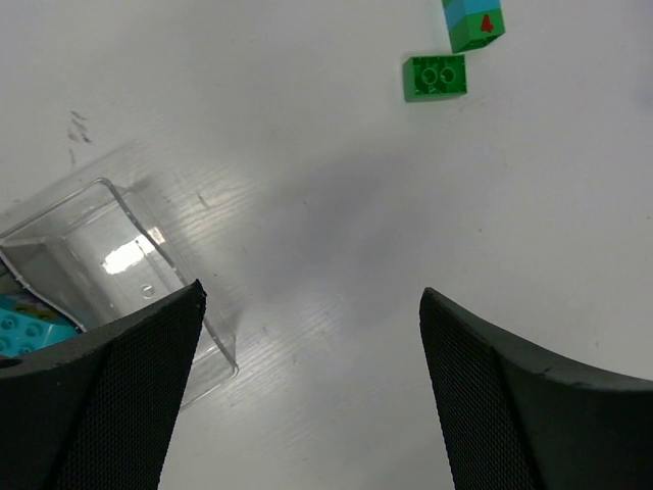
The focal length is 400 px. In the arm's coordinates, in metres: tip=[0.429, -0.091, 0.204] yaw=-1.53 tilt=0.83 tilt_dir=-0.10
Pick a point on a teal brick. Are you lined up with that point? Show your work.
Teal brick: at (26, 332)
Spot straight below the gripper: (287, 253)
Gap right in the picture ≈ -0.182 m
Gap up in the picture ≈ -0.051 m
Picture right, in the arm's axes = (cos(yaw), sin(yaw)) = (cos(-1.53), sin(-1.53)) = (0.041, -0.999)
Picture up, in the arm's axes = (-sin(yaw), cos(yaw)) = (0.999, 0.041)
Move = gap right × picture right + gap up × picture up = -0.182 × (0.041, -0.999) + (-0.051) × (0.999, 0.041) = (-0.058, 0.180) m
Target = tip + move = (0.429, -0.091) + (-0.058, 0.180) = (0.371, 0.089) m
Length of the move = √((-0.058)² + 0.180²) = 0.189 m
Lined up (within 0.02 m)? 0.189 ≥ 0.02, so no
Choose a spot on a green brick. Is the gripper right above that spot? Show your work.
Green brick: at (436, 77)
Spot straight below the gripper: (287, 253)
Gap right in the picture ≈ 0.120 m
Gap up in the picture ≈ 0.146 m
Picture right, in the arm's axes = (cos(yaw), sin(yaw)) = (cos(-1.53), sin(-1.53)) = (0.041, -0.999)
Picture up, in the arm's axes = (-sin(yaw), cos(yaw)) = (0.999, 0.041)
Move = gap right × picture right + gap up × picture up = 0.120 × (0.041, -0.999) + 0.146 × (0.999, 0.041) = (0.151, -0.114) m
Target = tip + move = (0.429, -0.091) + (0.151, -0.114) = (0.580, -0.205) m
Length of the move = √(0.151² + (-0.114)²) = 0.189 m
Lined up (within 0.02 m)? 0.189 ≥ 0.02, so no
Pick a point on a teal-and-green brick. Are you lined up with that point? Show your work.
Teal-and-green brick: at (474, 22)
Spot straight below the gripper: (287, 253)
Gap right in the picture ≈ 0.148 m
Gap up in the picture ≈ 0.187 m
Picture right, in the arm's axes = (cos(yaw), sin(yaw)) = (cos(-1.53), sin(-1.53)) = (0.041, -0.999)
Picture up, in the arm's axes = (-sin(yaw), cos(yaw)) = (0.999, 0.041)
Move = gap right × picture right + gap up × picture up = 0.148 × (0.041, -0.999) + 0.187 × (0.999, 0.041) = (0.193, -0.140) m
Target = tip + move = (0.429, -0.091) + (0.193, -0.140) = (0.622, -0.231) m
Length of the move = √(0.193² + (-0.140)²) = 0.238 m
Lined up (within 0.02 m)? 0.238 ≥ 0.02, so no
